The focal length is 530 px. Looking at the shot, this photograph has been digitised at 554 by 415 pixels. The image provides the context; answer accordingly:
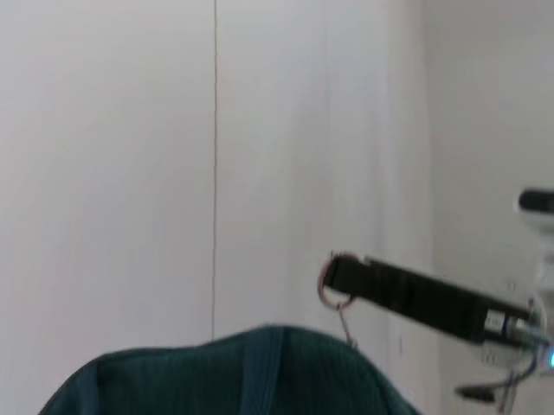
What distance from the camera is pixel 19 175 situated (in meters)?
0.445

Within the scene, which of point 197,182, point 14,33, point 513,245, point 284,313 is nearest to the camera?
point 14,33

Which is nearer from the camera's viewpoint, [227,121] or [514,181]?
[227,121]

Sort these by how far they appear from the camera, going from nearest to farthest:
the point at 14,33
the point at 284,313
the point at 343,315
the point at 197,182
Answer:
1. the point at 14,33
2. the point at 197,182
3. the point at 284,313
4. the point at 343,315

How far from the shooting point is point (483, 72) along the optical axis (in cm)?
154.3

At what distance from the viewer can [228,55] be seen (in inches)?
28.42

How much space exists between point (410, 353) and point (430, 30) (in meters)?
0.992

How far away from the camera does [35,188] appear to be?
1.498ft

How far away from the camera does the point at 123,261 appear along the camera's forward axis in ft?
1.740

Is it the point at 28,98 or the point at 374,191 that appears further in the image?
the point at 374,191

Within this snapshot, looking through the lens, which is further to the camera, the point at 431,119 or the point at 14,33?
the point at 431,119

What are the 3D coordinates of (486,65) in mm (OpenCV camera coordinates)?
(624, -420, 1541)

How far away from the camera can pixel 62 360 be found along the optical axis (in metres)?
0.463

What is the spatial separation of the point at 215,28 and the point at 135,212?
296mm

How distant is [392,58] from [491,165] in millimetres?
433

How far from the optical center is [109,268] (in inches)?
20.27

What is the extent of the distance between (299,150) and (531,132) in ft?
2.904

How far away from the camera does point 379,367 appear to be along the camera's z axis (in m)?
1.079

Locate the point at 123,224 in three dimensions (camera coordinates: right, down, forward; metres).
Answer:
(-0.150, 0.015, 0.535)

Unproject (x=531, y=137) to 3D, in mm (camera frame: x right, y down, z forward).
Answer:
(706, -197, 1448)

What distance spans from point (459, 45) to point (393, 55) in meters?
0.359

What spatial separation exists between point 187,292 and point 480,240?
1.113 metres

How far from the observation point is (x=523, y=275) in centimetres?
141.8
